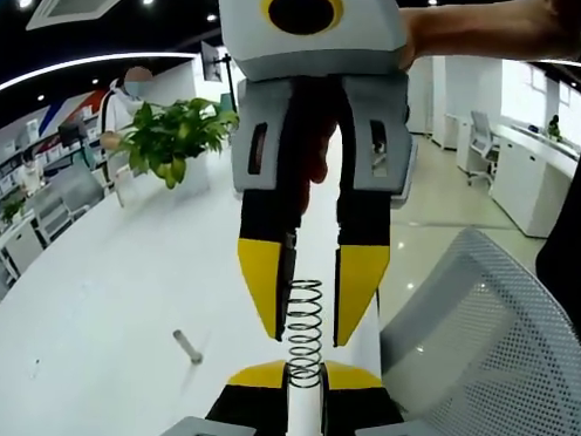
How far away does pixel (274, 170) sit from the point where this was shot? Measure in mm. Roughly 109mm.
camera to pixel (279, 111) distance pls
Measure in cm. Roughly 11.1cm.
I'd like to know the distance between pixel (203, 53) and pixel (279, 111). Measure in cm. Roughly 200.8cm.
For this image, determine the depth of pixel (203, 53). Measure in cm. Roughly 153.3cm.
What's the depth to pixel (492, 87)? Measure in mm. Roughly 2948mm.
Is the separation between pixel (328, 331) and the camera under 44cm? Yes.
